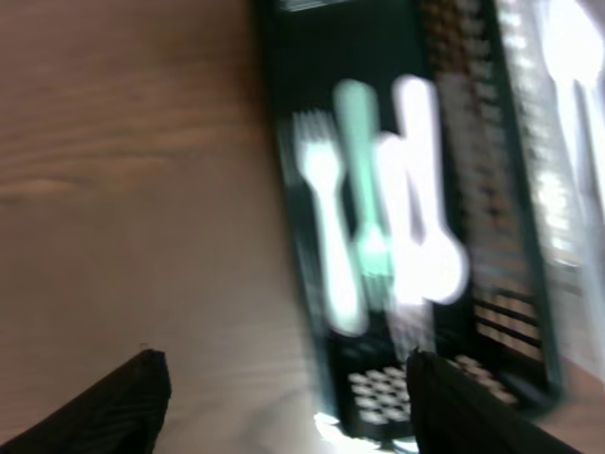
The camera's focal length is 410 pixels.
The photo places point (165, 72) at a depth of 11.6 inches.
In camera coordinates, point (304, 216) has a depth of 11.7 inches.
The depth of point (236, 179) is 11.7 inches.
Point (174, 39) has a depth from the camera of 11.6 inches.
